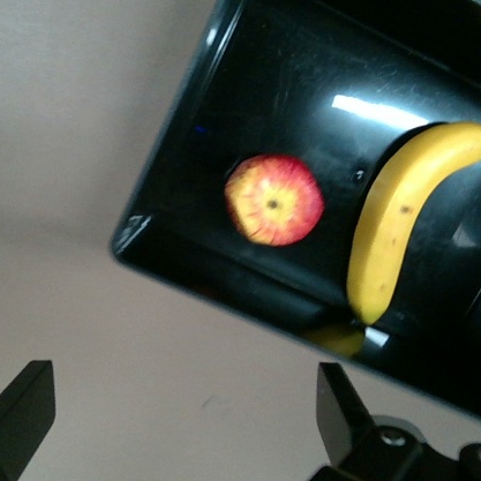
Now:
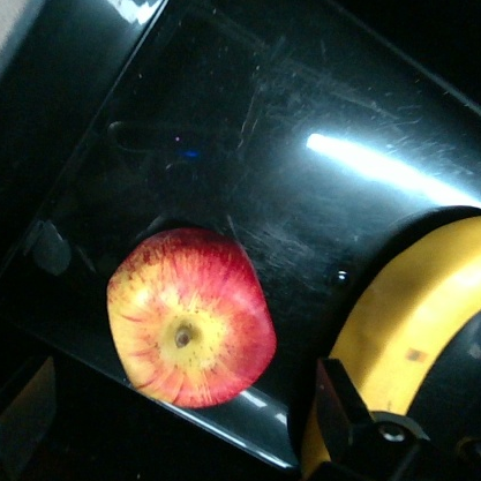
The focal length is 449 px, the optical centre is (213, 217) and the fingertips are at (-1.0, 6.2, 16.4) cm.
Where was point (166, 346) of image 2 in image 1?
[265, 209]
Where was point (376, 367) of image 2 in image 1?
[383, 219]
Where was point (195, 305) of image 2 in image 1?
[277, 186]
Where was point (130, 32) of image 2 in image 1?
[218, 48]
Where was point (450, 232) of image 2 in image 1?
[420, 137]
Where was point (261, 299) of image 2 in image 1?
[312, 180]
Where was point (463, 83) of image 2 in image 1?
[418, 46]
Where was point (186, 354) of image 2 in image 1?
[275, 213]
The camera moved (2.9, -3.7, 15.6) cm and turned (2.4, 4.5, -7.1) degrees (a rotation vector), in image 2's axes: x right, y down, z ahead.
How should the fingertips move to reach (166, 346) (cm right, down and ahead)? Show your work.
Match in image 1: (265, 209)
Lens distortion: small
Corrected for the turn = (265, 209) rotated by (-2.4, -4.5, 7.1) degrees = (229, 232)
Shift in y = 232 - 346 = -114 px
Pixels from centre = 232 - 217 = 15 px
Depth = (focal length * move down - pixels from centre * move ahead) / shift = (449 * (-3.7) - 15 * 15.6) / (-114) = (-1661.3 - 234) / (-114) = -1895.3 / (-114) = 16.6 cm
Right of the camera = (x - centre x) * depth / focal length = (166 - 213) * 16.6 / 449 = -1.7 cm
Down from the camera = (y - centre y) * depth / focal length = (346 - 217) * 16.6 / 449 = 4.8 cm
Offset = (right, down, depth) - fingertips = (-1.7, 4.8, 16.6) - (-1.0, 6.2, 16.4) = (-0.7, -1.4, 0.2) cm
Between the fingers? maybe
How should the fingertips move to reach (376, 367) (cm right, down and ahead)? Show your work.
Match in image 1: (383, 219)
Lens distortion: small
Corrected for the turn = (383, 219) rotated by (-2.4, -4.5, 7.1) degrees = (341, 256)
Shift in y = 256 - 367 = -111 px
Pixels from centre = 256 - 217 = 39 px
Depth = (focal length * move down - pixels from centre * move ahead) / shift = (449 * (-3.7) - 39 * 15.6) / (-111) = (-1661.3 - 608.4) / (-111) = -2269.7 / (-111) = 20.4 cm
Right of the camera = (x - centre x) * depth / focal length = (376 - 213) * 20.4 / 449 = 7.4 cm
Down from the camera = (y - centre y) * depth / focal length = (367 - 217) * 20.4 / 449 = 6.8 cm
Offset = (right, down, depth) - fingertips = (7.4, 6.8, 20.4) - (-1.0, 6.2, 16.4) = (8.4, 0.6, 4.0) cm
Between the fingers? no
